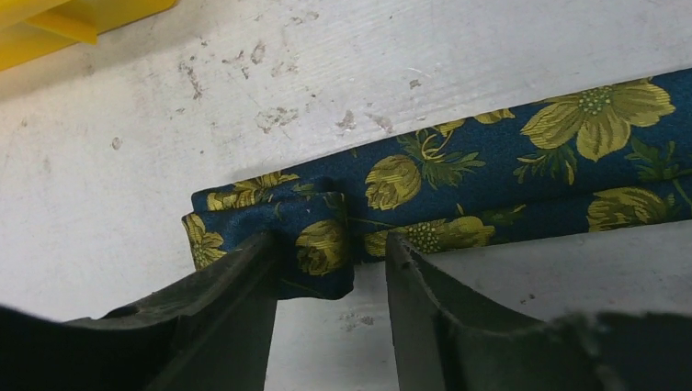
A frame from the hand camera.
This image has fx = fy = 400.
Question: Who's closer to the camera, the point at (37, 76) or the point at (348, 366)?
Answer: point at (348, 366)

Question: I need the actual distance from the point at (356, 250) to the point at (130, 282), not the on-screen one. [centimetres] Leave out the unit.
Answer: 14

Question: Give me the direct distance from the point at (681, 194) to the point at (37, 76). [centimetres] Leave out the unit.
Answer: 33

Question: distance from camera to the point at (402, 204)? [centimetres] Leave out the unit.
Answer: 15

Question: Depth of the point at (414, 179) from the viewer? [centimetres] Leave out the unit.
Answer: 15

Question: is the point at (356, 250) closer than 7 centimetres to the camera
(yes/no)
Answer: no

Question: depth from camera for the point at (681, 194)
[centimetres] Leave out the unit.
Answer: 13

